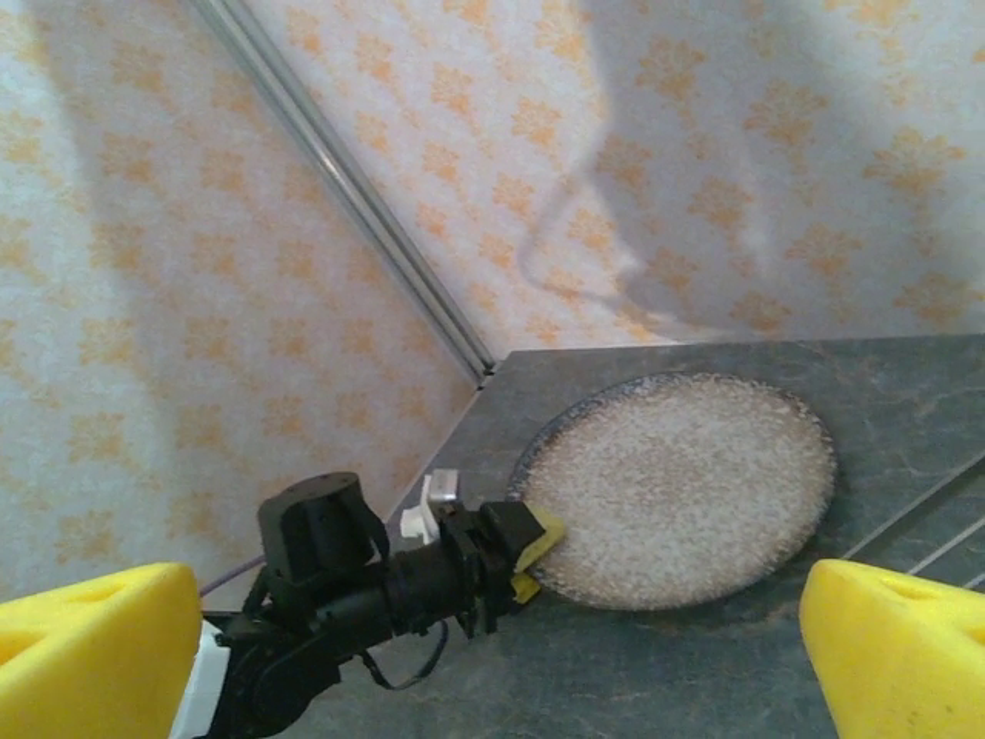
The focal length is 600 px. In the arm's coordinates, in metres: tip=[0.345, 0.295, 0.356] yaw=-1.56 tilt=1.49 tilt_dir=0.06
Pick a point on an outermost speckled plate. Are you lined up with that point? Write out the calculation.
Outermost speckled plate: pixel (688, 484)
Where the gripper would land, going straight down: below the image
Gap right in the image ~ 0.002 m
Gap up in the image ~ 0.309 m
Image right, in the arm's axes = (cos(yaw), sin(yaw)) = (cos(-1.56), sin(-1.56)) = (0.011, -1.000)
Image up, in the arm's axes = (-sin(yaw), cos(yaw)) = (1.000, 0.011)
Move = gap right * image right + gap up * image up = 0.002 * (0.011, -1.000) + 0.309 * (1.000, 0.011) = (0.309, 0.001) m
New position = tip + move = (0.345, 0.295) + (0.309, 0.001) = (0.654, 0.296) m
Length of the move = sqrt(0.309**2 + 0.001**2) = 0.309 m
Lined up (within 0.02 m)? 0.309 >= 0.02, so no
